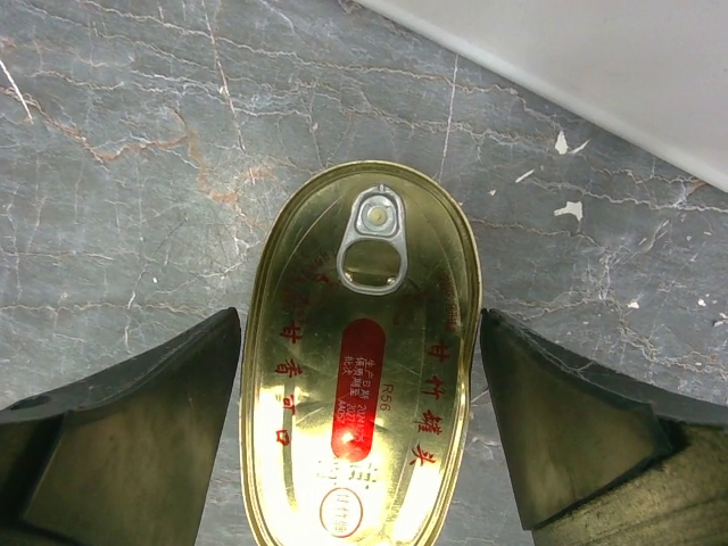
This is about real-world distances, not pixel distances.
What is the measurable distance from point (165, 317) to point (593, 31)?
187 millimetres

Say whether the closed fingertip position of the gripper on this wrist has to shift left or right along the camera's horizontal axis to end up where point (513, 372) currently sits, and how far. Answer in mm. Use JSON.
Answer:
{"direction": "right", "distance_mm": 42}

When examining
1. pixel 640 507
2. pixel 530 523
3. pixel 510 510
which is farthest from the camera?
pixel 510 510

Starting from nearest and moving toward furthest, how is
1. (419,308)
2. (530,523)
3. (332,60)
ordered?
(530,523) → (419,308) → (332,60)

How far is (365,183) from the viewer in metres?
0.131

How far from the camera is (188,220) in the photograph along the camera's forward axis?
0.174 m

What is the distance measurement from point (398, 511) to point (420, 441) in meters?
0.023

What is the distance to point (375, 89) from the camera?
0.533ft

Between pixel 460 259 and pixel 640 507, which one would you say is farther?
pixel 460 259

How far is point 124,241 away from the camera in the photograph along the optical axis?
0.581ft

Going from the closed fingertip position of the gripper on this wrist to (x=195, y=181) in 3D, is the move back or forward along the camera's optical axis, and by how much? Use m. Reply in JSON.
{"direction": "forward", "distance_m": 0.022}

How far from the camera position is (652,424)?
6.2 cm

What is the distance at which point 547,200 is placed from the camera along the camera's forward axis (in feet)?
0.551

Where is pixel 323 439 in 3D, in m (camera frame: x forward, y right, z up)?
(0.133, -0.012, -0.050)

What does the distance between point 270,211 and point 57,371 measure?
11.7 cm

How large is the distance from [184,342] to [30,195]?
11.9 cm

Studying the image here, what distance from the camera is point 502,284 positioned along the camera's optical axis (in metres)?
0.175

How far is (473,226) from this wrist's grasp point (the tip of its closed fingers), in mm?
60

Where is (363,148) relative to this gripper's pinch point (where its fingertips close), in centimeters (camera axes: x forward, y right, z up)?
(1.7, 0.2, 6.4)

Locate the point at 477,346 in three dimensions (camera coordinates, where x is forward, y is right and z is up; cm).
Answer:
(17.8, 4.6, -2.9)

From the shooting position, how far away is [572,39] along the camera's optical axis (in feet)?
0.465

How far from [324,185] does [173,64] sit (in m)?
0.085

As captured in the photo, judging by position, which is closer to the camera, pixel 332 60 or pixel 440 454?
pixel 440 454

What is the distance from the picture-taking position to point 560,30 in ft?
0.464

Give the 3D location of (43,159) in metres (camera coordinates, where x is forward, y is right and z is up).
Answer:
(0.172, -0.125, 0.045)

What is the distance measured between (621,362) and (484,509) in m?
0.087

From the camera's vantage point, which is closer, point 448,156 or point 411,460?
point 411,460
